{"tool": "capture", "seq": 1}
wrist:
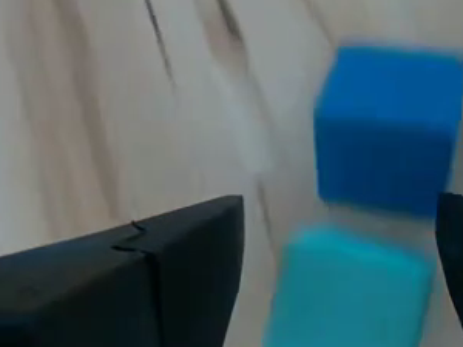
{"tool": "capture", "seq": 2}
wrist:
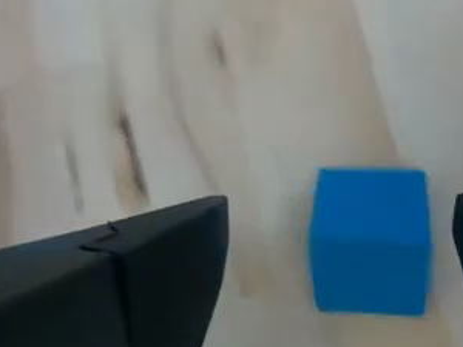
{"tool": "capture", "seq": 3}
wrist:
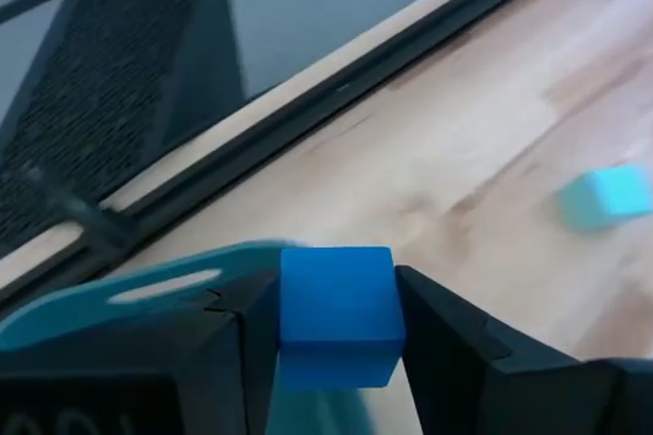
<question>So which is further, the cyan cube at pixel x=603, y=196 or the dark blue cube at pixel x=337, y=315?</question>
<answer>cyan cube</answer>
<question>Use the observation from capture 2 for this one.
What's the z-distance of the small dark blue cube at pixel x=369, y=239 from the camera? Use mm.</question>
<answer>121</answer>
